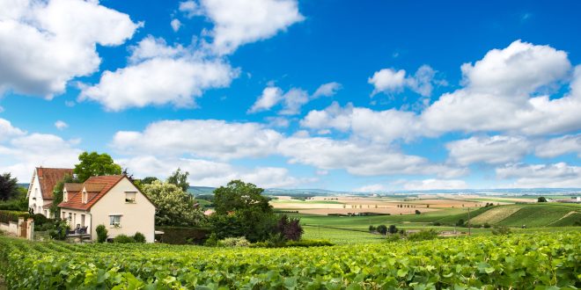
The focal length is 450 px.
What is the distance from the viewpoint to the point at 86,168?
254 feet

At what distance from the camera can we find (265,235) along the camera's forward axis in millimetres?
57062

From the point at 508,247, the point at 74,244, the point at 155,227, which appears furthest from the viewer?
the point at 155,227

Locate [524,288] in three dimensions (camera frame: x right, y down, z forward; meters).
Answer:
(3.27, 2.01, 6.25)

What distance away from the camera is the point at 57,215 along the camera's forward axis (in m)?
60.3

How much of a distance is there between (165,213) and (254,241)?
14.1m

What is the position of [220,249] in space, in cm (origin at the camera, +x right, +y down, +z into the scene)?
(-667, 994, 4256)

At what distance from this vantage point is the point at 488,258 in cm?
912

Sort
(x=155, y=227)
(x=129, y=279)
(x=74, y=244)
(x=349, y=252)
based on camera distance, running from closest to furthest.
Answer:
(x=129, y=279) < (x=349, y=252) < (x=74, y=244) < (x=155, y=227)

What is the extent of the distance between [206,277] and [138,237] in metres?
46.4

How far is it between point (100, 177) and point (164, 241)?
12.1m

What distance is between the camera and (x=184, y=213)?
6469cm

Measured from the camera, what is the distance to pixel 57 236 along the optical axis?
4609 centimetres

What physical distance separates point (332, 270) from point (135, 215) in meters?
47.9

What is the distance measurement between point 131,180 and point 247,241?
16.0m

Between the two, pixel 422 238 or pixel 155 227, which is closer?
pixel 422 238

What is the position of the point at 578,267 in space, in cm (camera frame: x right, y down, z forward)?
(464, 197, 718)

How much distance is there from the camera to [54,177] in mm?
73938

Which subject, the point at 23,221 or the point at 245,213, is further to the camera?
the point at 245,213

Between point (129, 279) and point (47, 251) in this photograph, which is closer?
point (129, 279)

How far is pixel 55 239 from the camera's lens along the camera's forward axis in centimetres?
4575

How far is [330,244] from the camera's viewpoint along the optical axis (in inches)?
1932

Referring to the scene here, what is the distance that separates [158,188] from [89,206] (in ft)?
52.2
